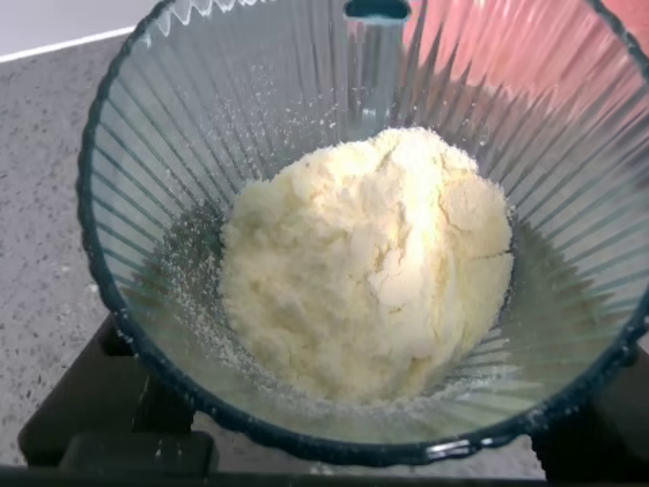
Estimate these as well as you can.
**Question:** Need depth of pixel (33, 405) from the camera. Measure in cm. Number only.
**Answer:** 20.1

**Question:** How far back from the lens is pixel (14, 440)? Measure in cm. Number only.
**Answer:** 19.5

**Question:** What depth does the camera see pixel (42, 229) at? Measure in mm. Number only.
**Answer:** 241

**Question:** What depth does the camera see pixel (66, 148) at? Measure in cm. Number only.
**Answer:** 26.3

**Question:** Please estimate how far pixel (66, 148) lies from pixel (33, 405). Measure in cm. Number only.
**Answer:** 15.0

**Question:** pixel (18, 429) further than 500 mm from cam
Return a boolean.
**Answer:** false

